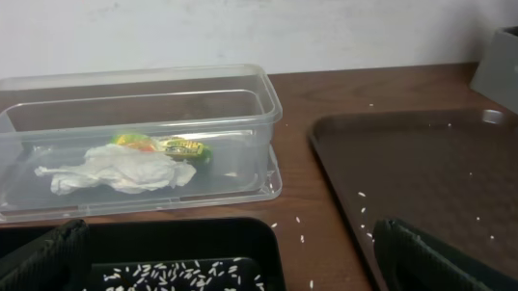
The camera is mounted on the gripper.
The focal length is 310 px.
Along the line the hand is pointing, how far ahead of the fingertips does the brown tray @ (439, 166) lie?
About 9.2 inches, forward only.
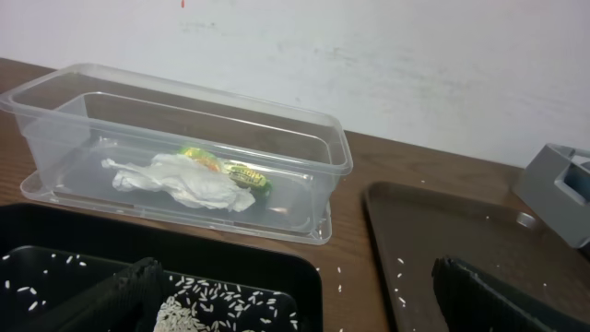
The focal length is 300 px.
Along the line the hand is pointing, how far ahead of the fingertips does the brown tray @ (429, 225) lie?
About 10.2 inches, forward only.
